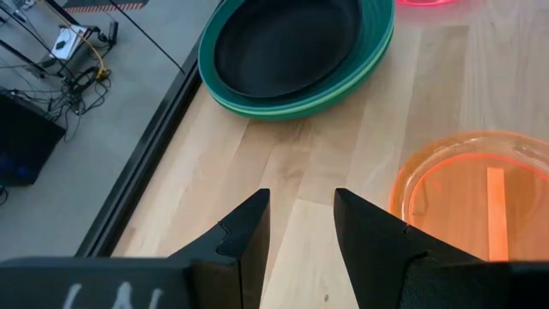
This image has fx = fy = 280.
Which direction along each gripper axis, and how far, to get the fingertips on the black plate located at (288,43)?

Right by 0.004 meters; up by 0.071 meters; forward by 0.292 meters.

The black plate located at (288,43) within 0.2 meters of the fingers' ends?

No.

